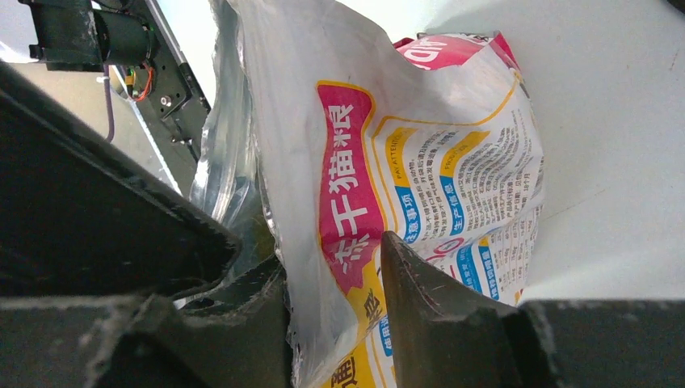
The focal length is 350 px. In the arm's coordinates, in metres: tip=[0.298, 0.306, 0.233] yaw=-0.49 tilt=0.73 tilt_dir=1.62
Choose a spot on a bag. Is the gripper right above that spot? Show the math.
Bag: pixel (398, 141)
Where the gripper would land: (442, 155)
Gap right in the image: about 0.016 m (as if seen from straight overhead; perspective puts the point's pixel left of the landing spot)
Gap up in the image: about 0.039 m
Image right, in the arm's axes = (cos(yaw), sin(yaw)) = (cos(-0.49), sin(-0.49)) = (0.882, -0.471)
Image up, in the arm's axes = (-sin(yaw), cos(yaw)) = (0.471, 0.882)
Move = gap right * image right + gap up * image up = 0.016 * (0.882, -0.471) + 0.039 * (0.471, 0.882) = (0.032, 0.027) m
Goal = tip + move = (0.298, 0.306) + (0.032, 0.027) = (0.330, 0.333) m
Length of the move = sqrt(0.032^2 + 0.027^2) = 0.042 m
Lined up (within 0.02 m)? 0.042 >= 0.02, so no
